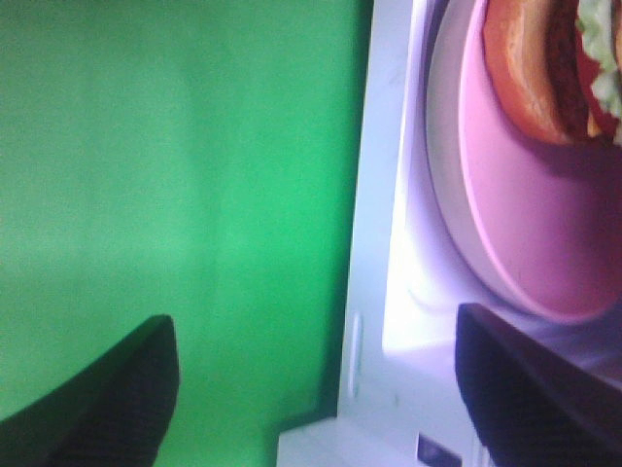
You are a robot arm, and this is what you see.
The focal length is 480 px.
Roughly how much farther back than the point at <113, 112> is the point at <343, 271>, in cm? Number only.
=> 7.1
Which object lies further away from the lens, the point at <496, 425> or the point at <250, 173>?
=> point at <250, 173>
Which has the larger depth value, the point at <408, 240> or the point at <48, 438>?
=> point at <408, 240>
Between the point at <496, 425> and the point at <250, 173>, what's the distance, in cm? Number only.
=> 16.3
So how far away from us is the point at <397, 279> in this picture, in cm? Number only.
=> 22.1
